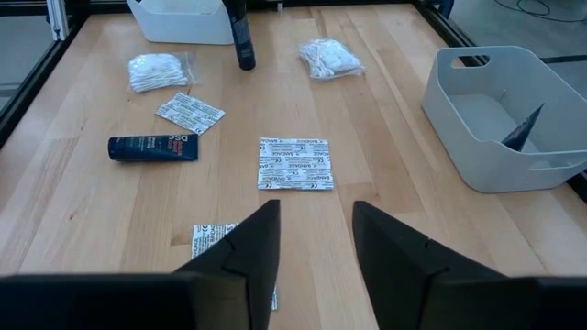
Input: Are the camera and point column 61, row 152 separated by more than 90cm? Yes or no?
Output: No.
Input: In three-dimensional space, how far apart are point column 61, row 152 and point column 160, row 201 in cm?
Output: 16.5
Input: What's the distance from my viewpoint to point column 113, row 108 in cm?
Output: 43.7
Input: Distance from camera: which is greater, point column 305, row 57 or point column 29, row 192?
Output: point column 305, row 57
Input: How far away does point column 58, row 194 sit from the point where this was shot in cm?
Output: 34.2
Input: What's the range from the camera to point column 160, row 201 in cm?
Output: 33.9
